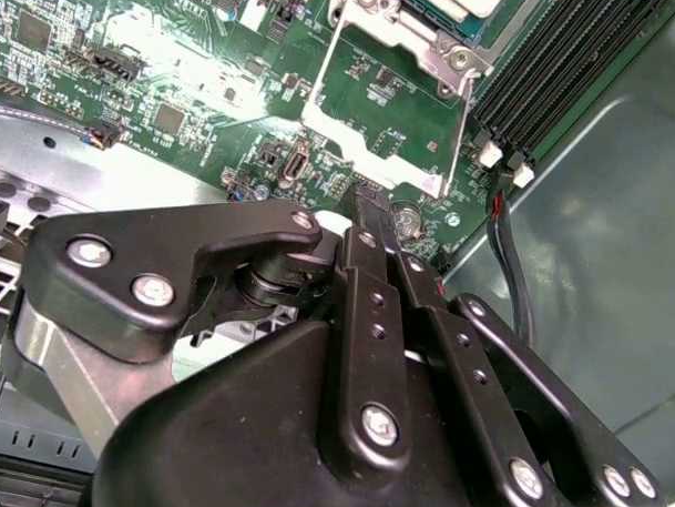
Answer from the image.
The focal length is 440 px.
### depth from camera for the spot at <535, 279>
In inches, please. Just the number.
7.6

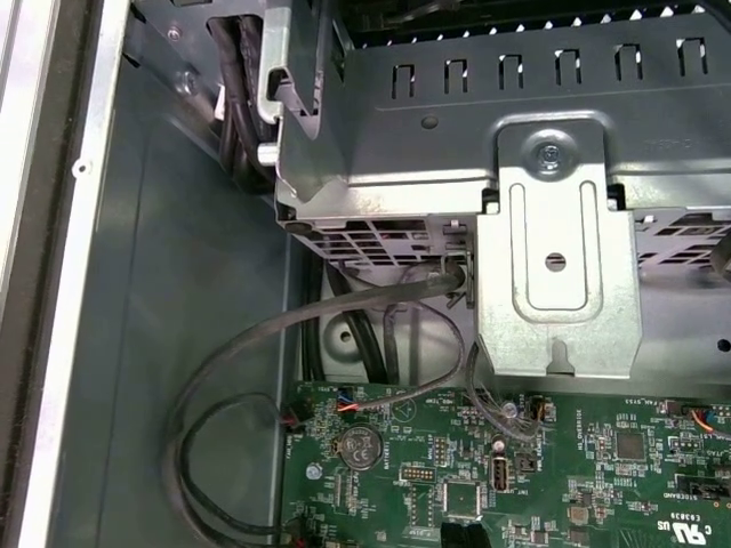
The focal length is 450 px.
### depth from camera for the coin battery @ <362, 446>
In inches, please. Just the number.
8.6

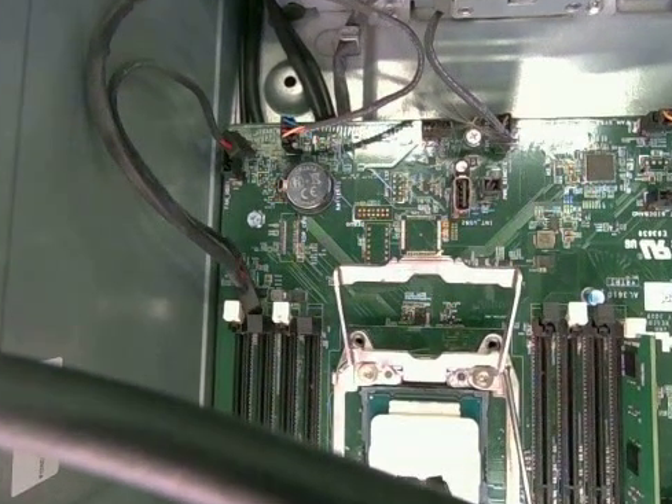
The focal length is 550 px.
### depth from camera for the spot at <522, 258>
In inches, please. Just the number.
8.7

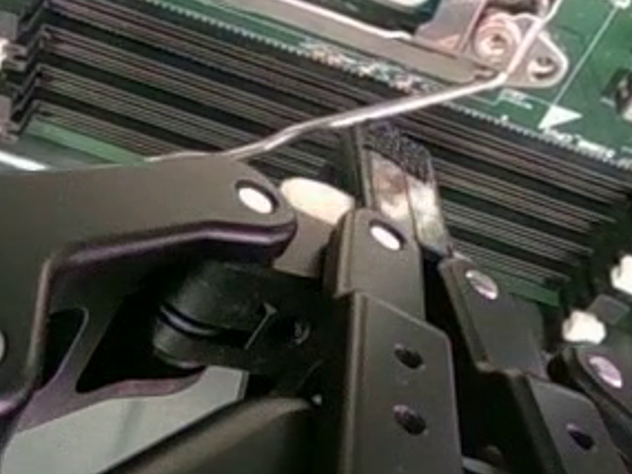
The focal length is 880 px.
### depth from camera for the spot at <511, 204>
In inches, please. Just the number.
7.8

